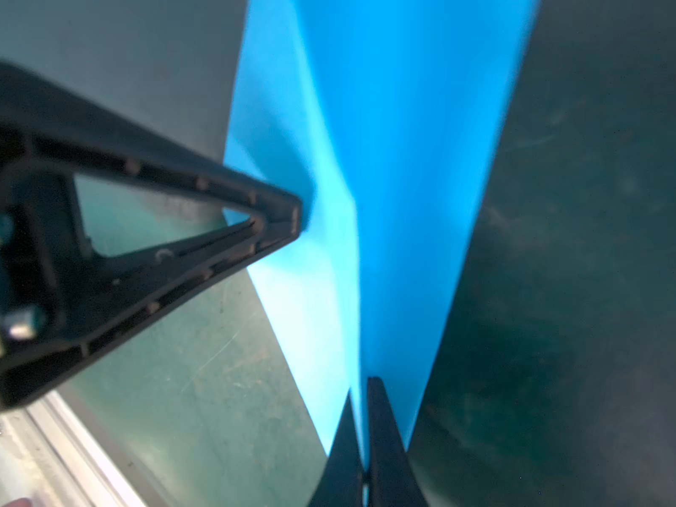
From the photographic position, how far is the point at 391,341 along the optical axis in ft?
0.31

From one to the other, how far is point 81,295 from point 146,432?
0.448ft

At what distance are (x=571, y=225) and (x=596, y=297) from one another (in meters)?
0.02

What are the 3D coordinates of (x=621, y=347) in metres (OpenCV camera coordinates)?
(0.072, 0.022, 0.068)

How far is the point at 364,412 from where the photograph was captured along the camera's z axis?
0.08 metres

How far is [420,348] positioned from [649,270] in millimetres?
61

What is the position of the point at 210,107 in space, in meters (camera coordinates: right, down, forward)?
(-0.053, -0.058, 0.121)

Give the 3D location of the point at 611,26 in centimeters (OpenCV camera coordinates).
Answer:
(6.5, -5.0, 6.0)

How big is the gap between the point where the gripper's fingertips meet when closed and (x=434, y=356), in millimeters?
30

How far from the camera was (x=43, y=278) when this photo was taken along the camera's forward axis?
0.07 meters

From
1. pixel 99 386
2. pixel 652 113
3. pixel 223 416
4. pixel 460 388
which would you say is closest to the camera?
pixel 652 113

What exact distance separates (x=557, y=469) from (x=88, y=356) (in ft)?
0.42

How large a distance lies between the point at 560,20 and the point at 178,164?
0.10m

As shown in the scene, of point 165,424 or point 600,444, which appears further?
point 165,424

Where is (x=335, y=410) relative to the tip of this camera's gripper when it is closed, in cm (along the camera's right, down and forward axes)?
(-0.7, 1.0, 1.4)

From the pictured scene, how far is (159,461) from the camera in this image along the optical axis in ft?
0.57

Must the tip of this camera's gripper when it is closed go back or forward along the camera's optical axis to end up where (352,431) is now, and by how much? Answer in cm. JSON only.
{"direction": "back", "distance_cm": 2.3}

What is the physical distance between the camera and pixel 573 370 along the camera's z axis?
0.241 ft

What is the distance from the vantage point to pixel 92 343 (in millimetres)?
77

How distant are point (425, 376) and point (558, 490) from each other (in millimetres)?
44

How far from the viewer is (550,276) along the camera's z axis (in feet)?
0.24

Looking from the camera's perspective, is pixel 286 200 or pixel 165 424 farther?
pixel 165 424

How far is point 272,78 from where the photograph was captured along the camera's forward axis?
0.334 feet

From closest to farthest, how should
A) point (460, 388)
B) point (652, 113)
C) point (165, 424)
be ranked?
1. point (652, 113)
2. point (460, 388)
3. point (165, 424)

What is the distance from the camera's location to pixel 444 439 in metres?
0.09

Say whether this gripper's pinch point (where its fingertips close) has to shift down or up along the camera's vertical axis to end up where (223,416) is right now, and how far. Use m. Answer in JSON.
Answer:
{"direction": "down", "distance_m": 0.027}
